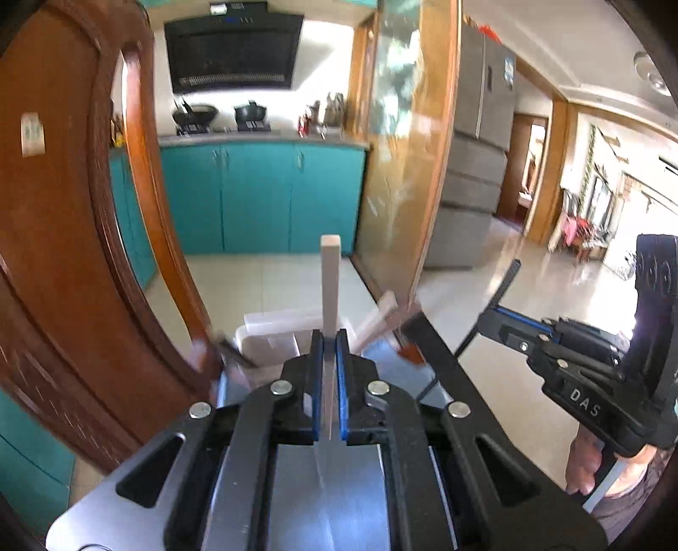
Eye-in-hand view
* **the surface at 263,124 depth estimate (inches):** 57.5
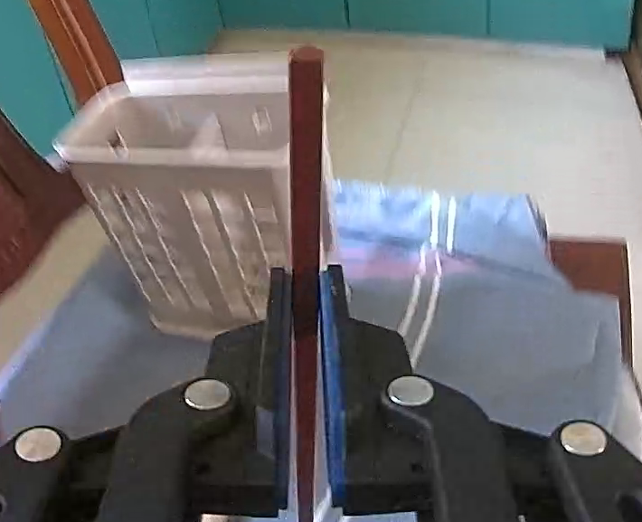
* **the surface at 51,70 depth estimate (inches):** 41.9
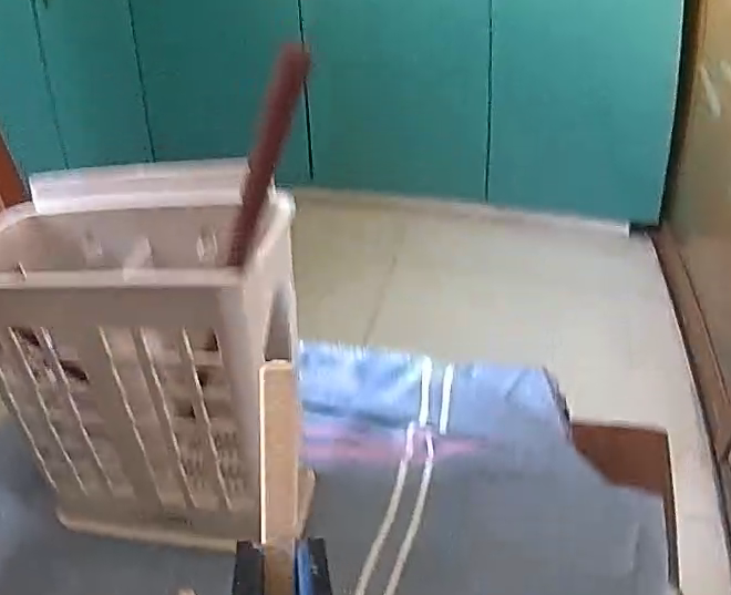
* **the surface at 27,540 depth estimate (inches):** 12.4
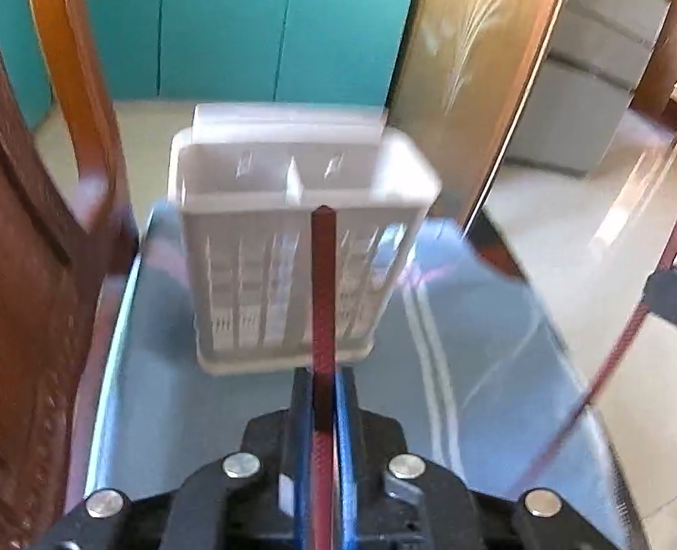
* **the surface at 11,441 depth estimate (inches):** 5.6
